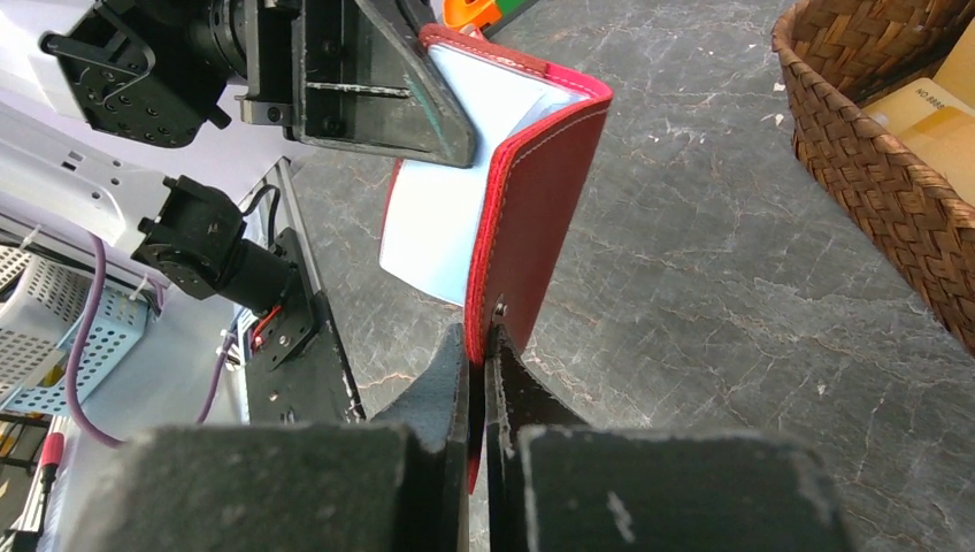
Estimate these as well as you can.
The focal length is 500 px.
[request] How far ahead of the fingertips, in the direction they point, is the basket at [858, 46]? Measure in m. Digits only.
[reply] 0.149
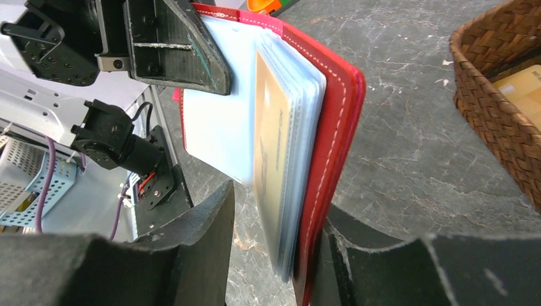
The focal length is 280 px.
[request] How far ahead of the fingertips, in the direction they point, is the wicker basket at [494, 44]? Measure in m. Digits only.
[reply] 0.126
